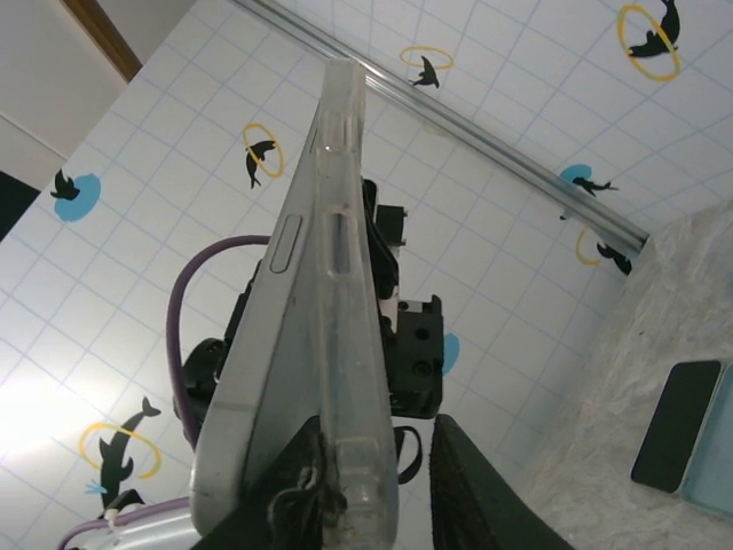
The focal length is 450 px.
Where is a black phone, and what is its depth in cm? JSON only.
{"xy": [676, 424], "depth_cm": 46.1}
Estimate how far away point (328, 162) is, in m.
0.107
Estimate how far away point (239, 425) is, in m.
0.077
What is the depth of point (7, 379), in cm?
73.1
